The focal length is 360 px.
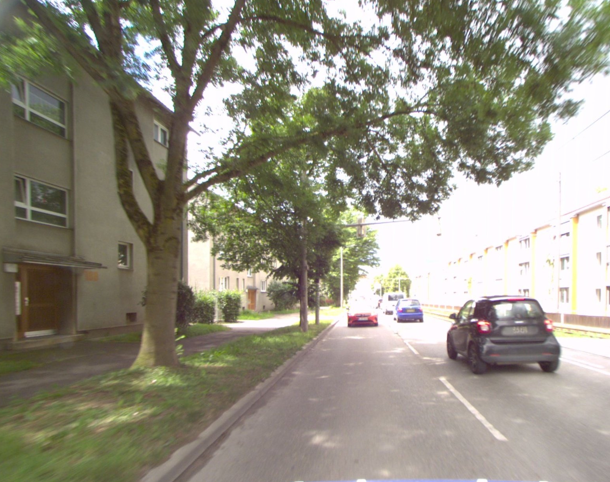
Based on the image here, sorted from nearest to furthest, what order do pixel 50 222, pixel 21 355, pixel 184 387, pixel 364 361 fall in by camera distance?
pixel 184 387 → pixel 364 361 → pixel 21 355 → pixel 50 222

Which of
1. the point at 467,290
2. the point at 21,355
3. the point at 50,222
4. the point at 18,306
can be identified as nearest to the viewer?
the point at 21,355

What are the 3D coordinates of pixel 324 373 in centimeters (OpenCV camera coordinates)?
(48, 301, 775)

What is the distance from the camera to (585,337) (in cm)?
1188

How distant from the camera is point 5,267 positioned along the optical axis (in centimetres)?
1063

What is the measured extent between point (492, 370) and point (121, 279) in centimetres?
1319

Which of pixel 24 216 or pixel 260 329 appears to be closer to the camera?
pixel 24 216

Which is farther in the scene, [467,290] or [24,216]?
[467,290]

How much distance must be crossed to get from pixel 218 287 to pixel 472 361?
78.1ft

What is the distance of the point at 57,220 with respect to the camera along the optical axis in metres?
12.9

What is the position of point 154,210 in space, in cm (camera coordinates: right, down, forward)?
(-241, -44, 664)

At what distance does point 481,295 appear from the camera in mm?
44976

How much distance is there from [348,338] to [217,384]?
9.03 metres

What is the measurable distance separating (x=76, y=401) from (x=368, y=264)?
4750cm

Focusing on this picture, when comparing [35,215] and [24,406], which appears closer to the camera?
[24,406]

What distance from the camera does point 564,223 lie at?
86.6 feet

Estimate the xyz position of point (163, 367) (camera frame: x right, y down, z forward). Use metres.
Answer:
(-2.32, 2.17, 6.23)

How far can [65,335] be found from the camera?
480 inches

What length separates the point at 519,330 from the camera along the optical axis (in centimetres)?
562

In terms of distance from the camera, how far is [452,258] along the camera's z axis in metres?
65.8

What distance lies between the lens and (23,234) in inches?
446

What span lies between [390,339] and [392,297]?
18.2 metres

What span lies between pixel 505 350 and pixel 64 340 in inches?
492
